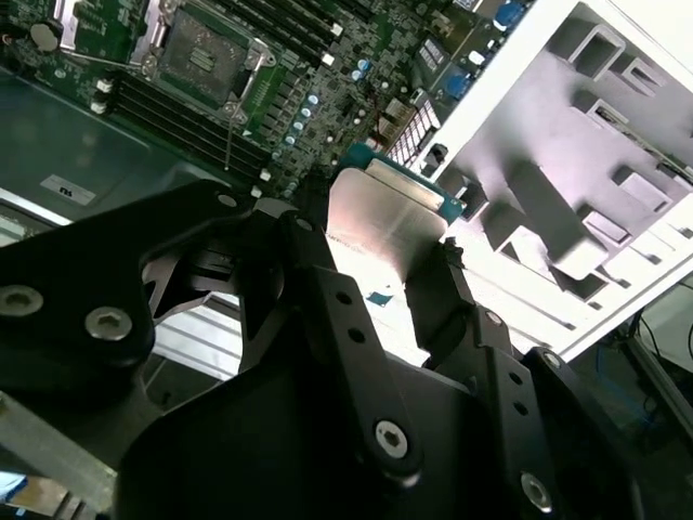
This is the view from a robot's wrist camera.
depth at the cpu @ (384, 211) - 14.2 centimetres
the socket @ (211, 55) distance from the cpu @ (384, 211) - 27.7 centimetres
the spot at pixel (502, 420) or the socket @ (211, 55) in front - the spot at pixel (502, 420)
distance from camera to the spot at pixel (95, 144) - 34.6 centimetres
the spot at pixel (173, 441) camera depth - 5.6 centimetres
